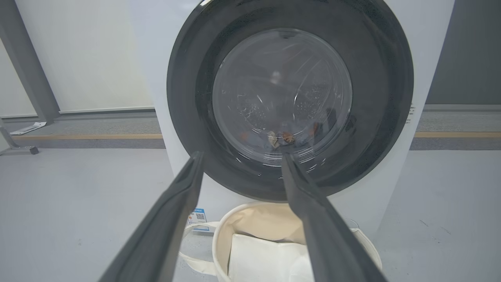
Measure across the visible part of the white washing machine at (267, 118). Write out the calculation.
Real size ~ 59.3 cm
Endpoints: (158, 118), (419, 118)
Size in the image = 419 - 158 = 261 px
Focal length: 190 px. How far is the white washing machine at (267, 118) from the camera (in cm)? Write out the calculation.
Depth = focal length * real size / size in the image = 190 * 59.3 / 261 = 43.2 cm
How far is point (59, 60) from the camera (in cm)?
149.9
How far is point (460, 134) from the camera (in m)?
1.039
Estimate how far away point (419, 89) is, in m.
0.367
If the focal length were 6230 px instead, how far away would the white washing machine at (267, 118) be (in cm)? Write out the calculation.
Depth = focal length * real size / size in the image = 6230 * 59.3 / 261 = 1415.5 cm
